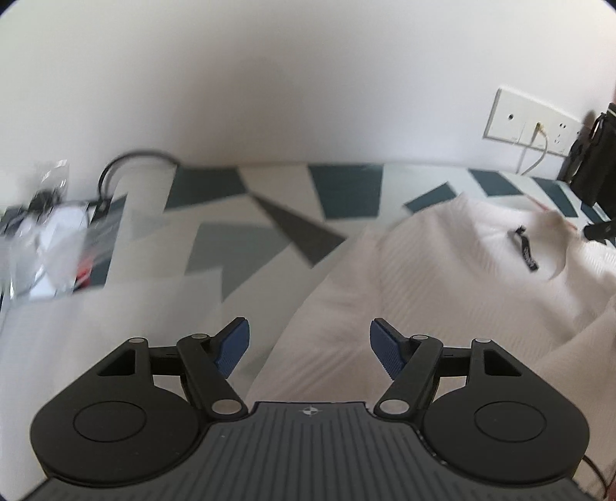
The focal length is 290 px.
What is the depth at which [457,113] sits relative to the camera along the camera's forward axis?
0.353 metres

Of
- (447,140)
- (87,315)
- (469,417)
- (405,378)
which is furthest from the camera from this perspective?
(447,140)

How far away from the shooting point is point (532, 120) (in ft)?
1.165

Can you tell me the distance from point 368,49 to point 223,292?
1.063 ft

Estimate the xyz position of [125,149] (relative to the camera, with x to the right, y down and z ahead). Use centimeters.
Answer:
(-25.9, -14.8, 32.4)

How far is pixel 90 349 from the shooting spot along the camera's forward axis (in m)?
0.192

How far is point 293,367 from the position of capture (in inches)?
7.53

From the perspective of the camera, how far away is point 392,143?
15.16 inches

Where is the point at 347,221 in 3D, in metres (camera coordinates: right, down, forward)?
(0.041, -0.036, 0.306)

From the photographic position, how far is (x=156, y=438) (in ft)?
0.148

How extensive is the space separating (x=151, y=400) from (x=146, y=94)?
36.8 centimetres

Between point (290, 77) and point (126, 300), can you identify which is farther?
point (290, 77)

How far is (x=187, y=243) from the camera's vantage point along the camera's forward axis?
28.1 cm

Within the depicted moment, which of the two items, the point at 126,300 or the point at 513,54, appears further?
the point at 513,54

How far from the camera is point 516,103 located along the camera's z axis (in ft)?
1.092

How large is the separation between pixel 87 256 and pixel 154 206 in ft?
0.350

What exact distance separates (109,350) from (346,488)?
0.244 m

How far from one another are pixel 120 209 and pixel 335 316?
0.293 metres

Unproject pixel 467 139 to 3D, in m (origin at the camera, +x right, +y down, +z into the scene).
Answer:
(0.256, -0.187, 0.387)

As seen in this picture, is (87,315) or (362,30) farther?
(362,30)

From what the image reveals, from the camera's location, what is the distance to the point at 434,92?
32.9 centimetres

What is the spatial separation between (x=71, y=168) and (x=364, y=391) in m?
0.486

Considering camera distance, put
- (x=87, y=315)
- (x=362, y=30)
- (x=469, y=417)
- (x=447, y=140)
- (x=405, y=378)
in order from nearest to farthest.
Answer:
(x=469, y=417) → (x=405, y=378) → (x=87, y=315) → (x=362, y=30) → (x=447, y=140)
